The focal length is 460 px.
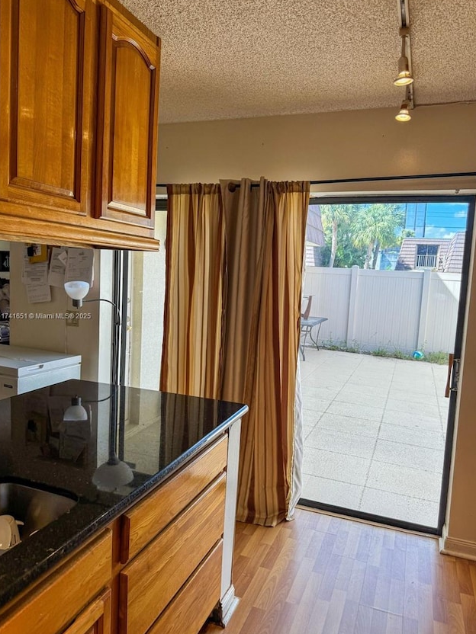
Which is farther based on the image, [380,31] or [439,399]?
[439,399]

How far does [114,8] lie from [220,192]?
1.38m

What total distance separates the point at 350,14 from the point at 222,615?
2.52m

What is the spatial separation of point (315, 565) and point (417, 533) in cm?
76

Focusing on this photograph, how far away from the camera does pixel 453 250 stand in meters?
2.69

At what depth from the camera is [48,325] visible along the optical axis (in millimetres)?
3306

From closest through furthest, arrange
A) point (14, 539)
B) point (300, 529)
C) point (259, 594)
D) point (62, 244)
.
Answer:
point (14, 539) < point (62, 244) < point (259, 594) < point (300, 529)

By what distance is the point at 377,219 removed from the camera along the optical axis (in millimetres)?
2832

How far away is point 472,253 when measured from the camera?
2.55 metres

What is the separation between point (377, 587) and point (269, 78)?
8.61 ft

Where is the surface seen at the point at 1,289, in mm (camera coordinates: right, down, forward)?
(-1801, -212, 3459)

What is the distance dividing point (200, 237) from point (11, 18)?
5.95ft

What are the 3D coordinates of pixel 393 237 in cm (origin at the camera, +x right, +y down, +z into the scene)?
(96, -49, 282)

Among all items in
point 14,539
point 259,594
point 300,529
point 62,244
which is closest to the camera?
point 14,539

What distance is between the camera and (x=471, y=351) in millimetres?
2528

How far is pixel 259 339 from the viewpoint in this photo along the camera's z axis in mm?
2804

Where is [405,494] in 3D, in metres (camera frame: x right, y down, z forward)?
(1.06, 1.13, 2.90)

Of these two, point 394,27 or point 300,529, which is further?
point 300,529

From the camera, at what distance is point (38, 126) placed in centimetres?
127

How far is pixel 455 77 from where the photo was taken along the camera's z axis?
2.18m

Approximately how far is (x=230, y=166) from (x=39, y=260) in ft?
5.02

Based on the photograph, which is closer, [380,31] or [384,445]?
[380,31]

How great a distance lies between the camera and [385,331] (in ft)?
9.59
